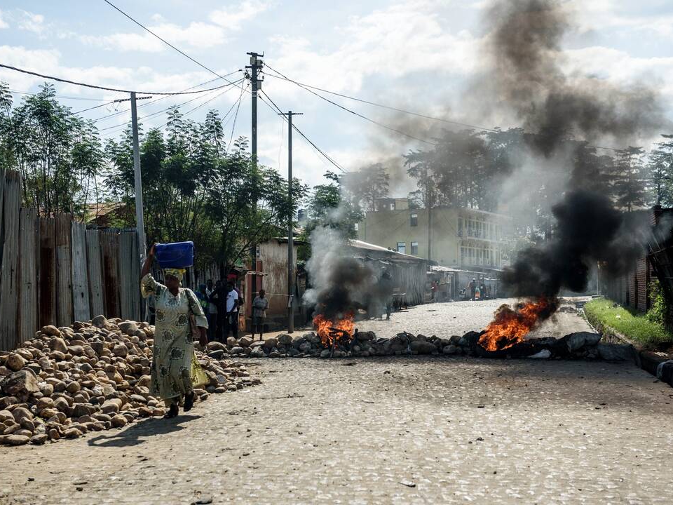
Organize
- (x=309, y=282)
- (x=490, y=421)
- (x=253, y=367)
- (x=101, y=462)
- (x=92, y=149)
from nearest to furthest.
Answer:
1. (x=101, y=462)
2. (x=490, y=421)
3. (x=253, y=367)
4. (x=92, y=149)
5. (x=309, y=282)

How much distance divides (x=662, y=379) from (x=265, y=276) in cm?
1721

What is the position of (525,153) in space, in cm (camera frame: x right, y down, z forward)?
(698, -366, 2591)

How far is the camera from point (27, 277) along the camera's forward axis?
1012 centimetres

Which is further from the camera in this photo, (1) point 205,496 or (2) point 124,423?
(2) point 124,423

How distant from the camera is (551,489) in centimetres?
489

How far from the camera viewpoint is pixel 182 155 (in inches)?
729

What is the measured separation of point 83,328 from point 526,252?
13859 mm

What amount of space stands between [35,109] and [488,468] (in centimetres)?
1415

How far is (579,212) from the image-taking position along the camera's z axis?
65.5 ft

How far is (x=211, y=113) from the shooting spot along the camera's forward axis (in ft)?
63.5

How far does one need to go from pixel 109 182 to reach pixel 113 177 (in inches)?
6.1

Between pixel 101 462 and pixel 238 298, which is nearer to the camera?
pixel 101 462

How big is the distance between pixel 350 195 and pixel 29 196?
1146 inches

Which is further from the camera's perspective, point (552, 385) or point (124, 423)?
point (552, 385)

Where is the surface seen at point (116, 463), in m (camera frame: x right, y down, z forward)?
(-1.87, 1.79, 5.95)

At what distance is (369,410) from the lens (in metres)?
8.51

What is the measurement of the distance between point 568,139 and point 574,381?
1319 centimetres

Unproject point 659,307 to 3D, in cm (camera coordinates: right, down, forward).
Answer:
(808, 138, 1757)

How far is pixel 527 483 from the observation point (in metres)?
5.04

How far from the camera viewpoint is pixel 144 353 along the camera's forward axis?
1099 centimetres

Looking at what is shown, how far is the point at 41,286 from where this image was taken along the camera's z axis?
10.8 m

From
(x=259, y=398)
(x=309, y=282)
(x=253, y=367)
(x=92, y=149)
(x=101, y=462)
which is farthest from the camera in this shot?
(x=309, y=282)
